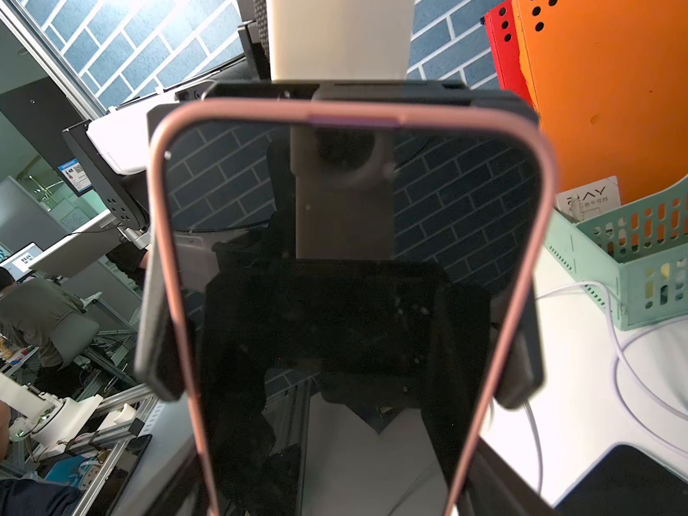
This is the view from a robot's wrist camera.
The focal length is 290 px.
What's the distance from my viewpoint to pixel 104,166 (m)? 0.290 meters
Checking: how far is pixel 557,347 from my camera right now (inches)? 14.3 inches
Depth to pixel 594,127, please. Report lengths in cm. 37.0 centimeters
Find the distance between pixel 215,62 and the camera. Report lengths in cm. 53.4 centimeters
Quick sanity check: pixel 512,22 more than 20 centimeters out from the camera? Yes
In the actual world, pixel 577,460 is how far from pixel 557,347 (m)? 0.117 meters
